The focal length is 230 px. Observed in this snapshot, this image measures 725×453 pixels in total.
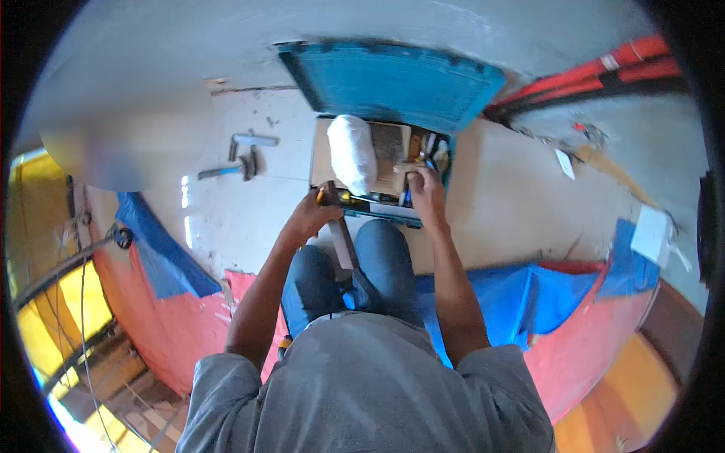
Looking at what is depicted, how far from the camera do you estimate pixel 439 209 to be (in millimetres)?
483

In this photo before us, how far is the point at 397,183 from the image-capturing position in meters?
0.649

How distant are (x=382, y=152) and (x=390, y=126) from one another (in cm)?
8.0

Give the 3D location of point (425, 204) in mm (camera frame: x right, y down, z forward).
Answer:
(135, -52, 481)

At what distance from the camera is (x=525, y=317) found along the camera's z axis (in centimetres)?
76.6

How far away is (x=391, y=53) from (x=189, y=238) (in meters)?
1.085

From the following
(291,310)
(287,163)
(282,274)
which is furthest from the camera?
(287,163)

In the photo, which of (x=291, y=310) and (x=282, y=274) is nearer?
(x=282, y=274)

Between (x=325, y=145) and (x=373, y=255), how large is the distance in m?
0.337

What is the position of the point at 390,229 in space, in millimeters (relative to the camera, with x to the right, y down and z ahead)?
(86, -1, 699)

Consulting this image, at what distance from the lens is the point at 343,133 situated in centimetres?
54.2

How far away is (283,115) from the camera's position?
70.1cm

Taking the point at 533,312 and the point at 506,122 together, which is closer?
the point at 506,122

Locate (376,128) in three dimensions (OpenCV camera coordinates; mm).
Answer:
(40, -277, 593)

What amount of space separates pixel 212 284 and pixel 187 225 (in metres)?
0.310

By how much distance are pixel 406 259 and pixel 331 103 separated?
48.2cm

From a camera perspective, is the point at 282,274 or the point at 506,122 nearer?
the point at 282,274

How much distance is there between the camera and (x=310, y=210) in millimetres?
442

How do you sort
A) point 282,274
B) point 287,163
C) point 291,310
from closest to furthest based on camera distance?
point 282,274
point 291,310
point 287,163

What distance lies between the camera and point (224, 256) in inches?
34.79

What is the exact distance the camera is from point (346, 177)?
61.9cm

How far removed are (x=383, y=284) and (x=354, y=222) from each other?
0.679ft

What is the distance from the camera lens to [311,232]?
0.422 metres
